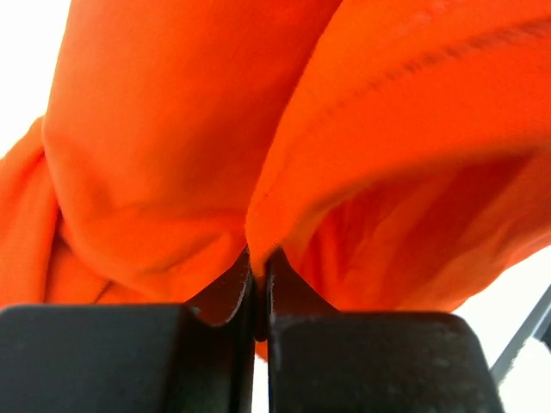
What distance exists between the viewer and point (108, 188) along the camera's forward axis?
0.138 metres

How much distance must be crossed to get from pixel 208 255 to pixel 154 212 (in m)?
0.039

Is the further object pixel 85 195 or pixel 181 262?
pixel 181 262

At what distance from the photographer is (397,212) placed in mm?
162

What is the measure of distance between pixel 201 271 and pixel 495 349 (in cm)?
27.7

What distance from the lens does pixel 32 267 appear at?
0.162 m

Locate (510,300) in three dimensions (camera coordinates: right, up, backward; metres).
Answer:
(0.227, -0.091, -0.328)

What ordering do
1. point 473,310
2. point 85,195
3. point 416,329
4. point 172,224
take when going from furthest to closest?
1. point 473,310
2. point 172,224
3. point 85,195
4. point 416,329

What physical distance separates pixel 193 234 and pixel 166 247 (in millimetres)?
14

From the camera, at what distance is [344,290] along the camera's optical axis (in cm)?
17.9

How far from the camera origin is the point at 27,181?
0.547 ft

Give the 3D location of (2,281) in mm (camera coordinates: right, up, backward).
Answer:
(-133, -35, -158)

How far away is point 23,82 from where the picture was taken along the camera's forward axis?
21.3cm

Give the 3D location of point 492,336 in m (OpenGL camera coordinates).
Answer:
(0.190, -0.115, -0.299)

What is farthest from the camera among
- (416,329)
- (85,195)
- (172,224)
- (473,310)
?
(473,310)

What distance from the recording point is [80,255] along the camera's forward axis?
166 millimetres

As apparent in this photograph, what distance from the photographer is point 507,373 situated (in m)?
0.286

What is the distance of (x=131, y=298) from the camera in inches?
6.97

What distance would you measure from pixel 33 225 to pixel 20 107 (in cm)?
9.3

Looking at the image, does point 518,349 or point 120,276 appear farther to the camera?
point 518,349

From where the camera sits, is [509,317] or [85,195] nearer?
[85,195]

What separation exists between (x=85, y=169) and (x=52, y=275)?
2.88 inches
